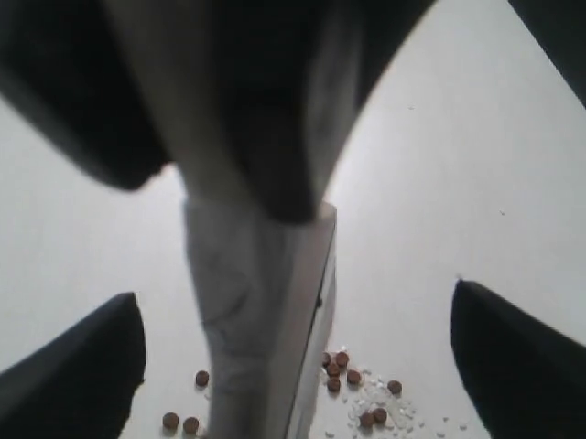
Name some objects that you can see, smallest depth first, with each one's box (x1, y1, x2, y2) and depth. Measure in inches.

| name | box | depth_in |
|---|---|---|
| brown bean | [162, 412, 179, 430] | 8.8 |
| brown bean | [183, 417, 200, 434] | 8.8 |
| brown bean | [195, 370, 210, 388] | 9.4 |
| brown bean | [359, 412, 375, 429] | 9.4 |
| brown bean | [373, 408, 387, 424] | 9.5 |
| brown bean | [327, 377, 341, 393] | 9.8 |
| brown bean | [346, 369, 362, 386] | 9.9 |
| brown bean | [326, 362, 341, 377] | 10.0 |
| brown bean | [387, 380, 402, 396] | 10.0 |
| brown bean | [335, 351, 350, 369] | 10.2 |

